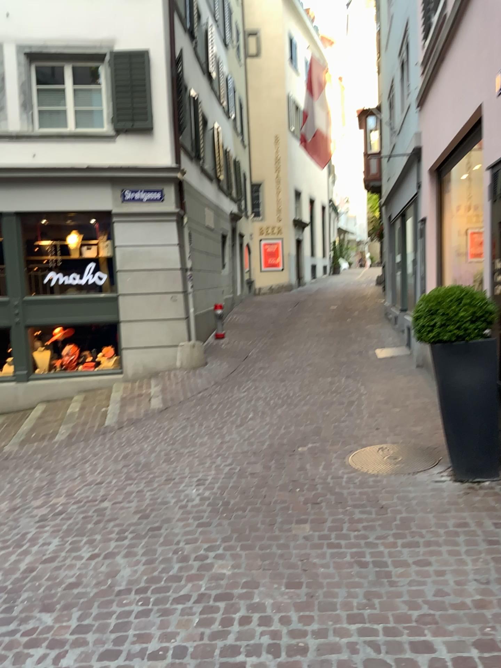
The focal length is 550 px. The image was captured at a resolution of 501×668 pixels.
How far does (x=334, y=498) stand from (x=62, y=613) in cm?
179

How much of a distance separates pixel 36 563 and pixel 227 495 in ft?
4.26

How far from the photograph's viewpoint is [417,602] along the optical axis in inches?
96.0

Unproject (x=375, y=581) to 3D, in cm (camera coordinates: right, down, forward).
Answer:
(60, 121, 263)

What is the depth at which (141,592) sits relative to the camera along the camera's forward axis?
276 centimetres

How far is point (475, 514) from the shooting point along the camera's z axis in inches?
128

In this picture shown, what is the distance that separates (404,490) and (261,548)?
1153 millimetres

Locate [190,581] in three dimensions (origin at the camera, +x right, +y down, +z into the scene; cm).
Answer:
(-30, 129, 280)

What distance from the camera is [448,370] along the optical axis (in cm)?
379

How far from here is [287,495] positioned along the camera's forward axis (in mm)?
3803

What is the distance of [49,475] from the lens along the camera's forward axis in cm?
498

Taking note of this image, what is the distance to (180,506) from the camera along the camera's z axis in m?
3.83

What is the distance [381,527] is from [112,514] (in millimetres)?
1834

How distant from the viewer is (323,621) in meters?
2.37

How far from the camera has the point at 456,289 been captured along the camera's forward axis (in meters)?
3.94

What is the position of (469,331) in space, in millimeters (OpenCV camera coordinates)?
(1460, 31, 3678)
